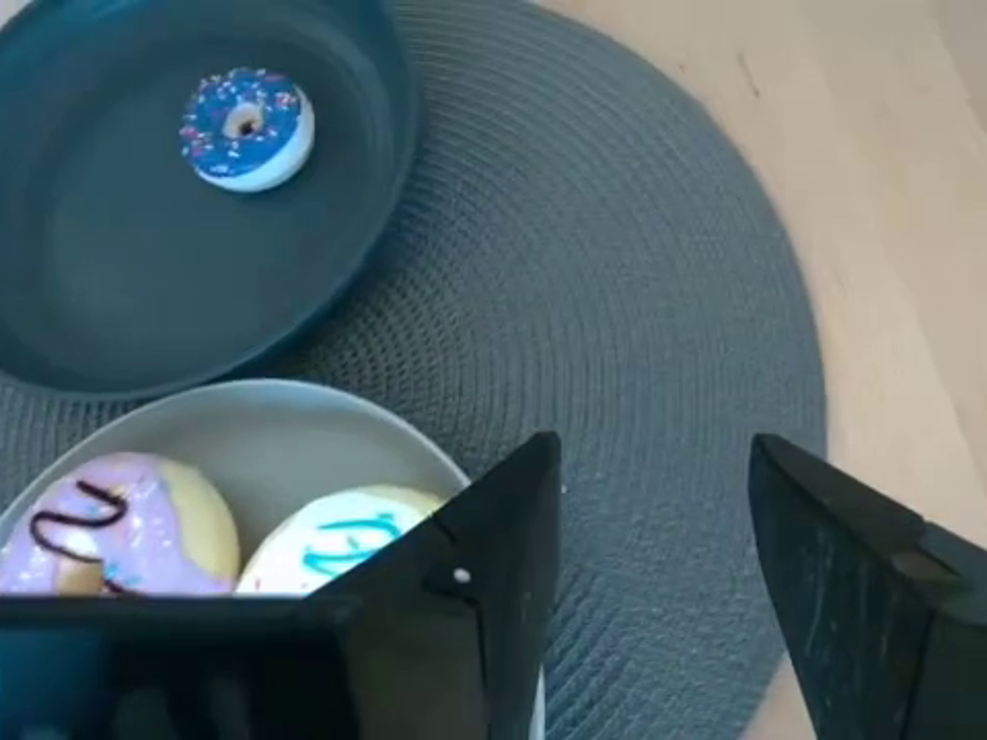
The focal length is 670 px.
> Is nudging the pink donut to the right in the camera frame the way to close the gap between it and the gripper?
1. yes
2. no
1. yes
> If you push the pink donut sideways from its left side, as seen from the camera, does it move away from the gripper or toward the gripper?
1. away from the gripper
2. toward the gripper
2. toward the gripper
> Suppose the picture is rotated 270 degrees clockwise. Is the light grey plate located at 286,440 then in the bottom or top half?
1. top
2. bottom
2. bottom
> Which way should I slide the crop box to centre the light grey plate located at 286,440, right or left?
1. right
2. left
2. left
